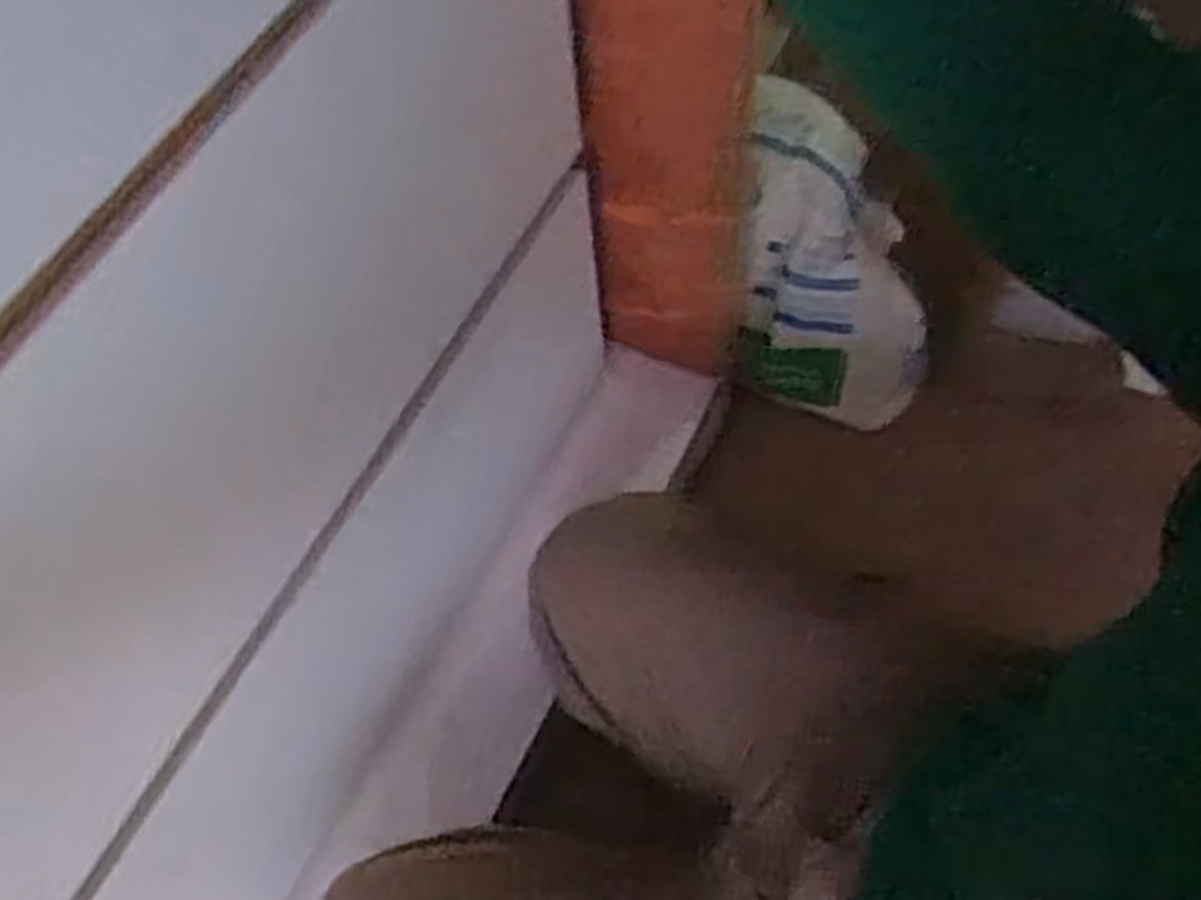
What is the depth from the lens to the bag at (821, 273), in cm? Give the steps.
Edges: (841, 113), (825, 418)
True size across the line of sight: about 29.6 cm
Size in pixels = sqrt((841 - 825)^2 + (418 - 113)^2) = 305 px
Focal length: about 1090 px
Distance from the camera = focal length * true size / size in pixels = 1090 * 29.6 / 305 = 105.8 cm
